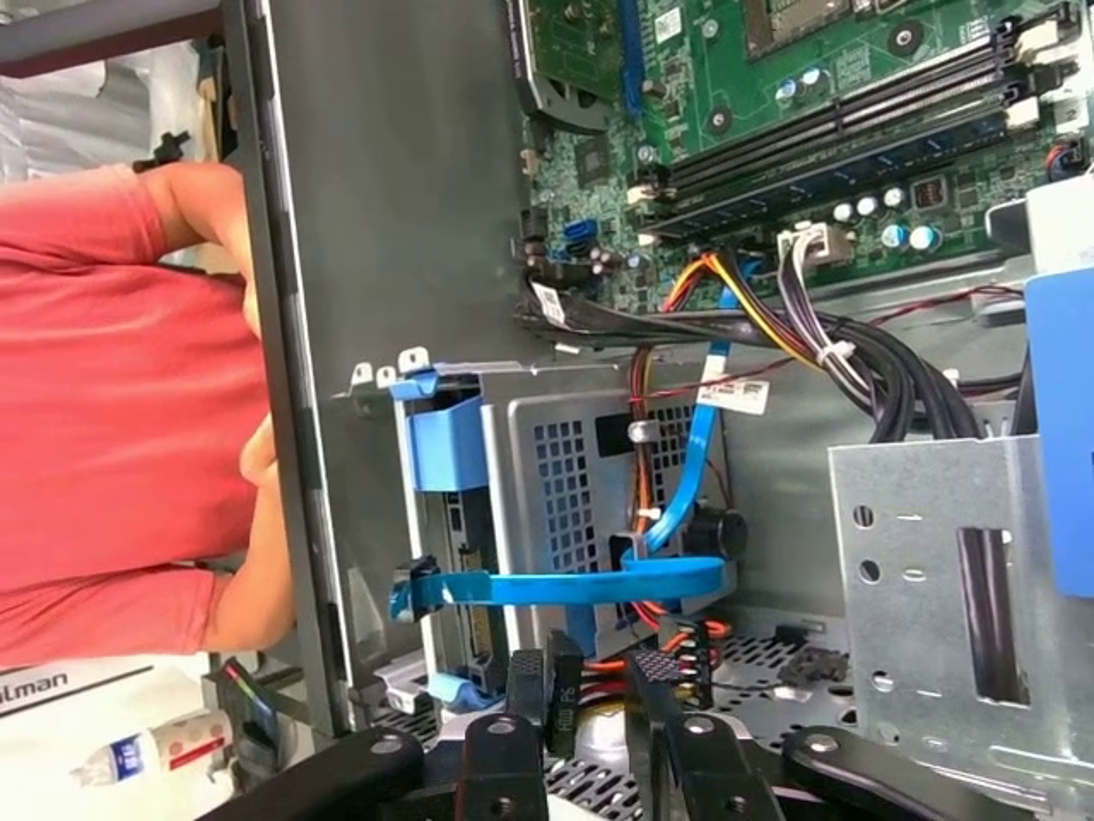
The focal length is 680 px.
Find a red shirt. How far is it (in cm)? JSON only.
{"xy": [134, 380], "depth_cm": 68.6}
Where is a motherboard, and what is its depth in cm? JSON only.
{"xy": [693, 127], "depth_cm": 30.3}
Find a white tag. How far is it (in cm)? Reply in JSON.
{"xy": [662, 29], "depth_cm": 30.9}
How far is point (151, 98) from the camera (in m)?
2.317
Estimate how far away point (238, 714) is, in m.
1.109
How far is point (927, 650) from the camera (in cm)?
11.7
